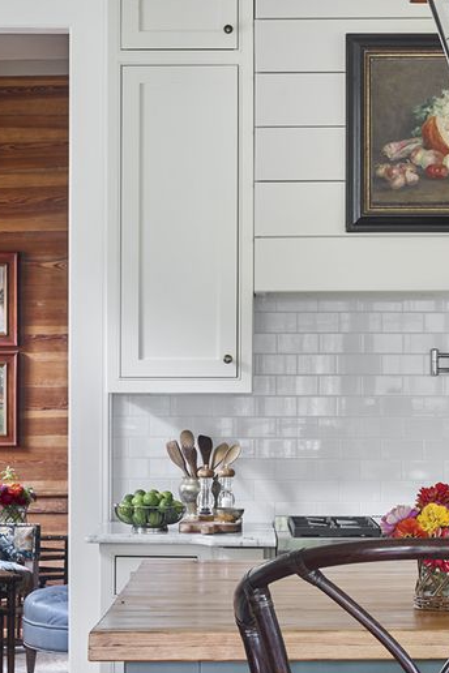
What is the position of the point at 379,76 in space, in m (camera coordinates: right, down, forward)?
(0.50, -0.84, 4.52)

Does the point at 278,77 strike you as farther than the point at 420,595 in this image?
Yes

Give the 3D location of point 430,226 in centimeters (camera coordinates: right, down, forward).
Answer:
(66, -36, 451)

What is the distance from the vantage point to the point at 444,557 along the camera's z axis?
1.77 meters

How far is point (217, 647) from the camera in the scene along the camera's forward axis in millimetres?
2022

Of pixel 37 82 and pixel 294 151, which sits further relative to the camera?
pixel 37 82

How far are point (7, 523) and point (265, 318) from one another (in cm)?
300

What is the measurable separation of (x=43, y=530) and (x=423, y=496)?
566 centimetres

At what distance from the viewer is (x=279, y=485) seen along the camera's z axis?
483 centimetres

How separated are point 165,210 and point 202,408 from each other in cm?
73

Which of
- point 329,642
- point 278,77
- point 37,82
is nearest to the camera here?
point 329,642

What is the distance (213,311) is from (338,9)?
105 cm

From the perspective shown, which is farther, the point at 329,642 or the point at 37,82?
the point at 37,82

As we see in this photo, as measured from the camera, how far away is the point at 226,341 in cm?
457

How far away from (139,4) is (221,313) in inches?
41.5

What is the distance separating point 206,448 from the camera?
464 centimetres

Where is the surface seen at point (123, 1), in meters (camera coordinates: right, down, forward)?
(-0.33, -1.10, 4.57)

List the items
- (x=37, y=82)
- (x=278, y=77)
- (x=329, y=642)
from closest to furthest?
(x=329, y=642) < (x=278, y=77) < (x=37, y=82)

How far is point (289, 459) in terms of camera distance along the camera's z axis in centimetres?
483

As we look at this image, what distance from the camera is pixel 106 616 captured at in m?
2.16

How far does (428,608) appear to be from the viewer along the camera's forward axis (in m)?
2.14

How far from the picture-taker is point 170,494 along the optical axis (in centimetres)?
448

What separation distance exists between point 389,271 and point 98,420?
115cm
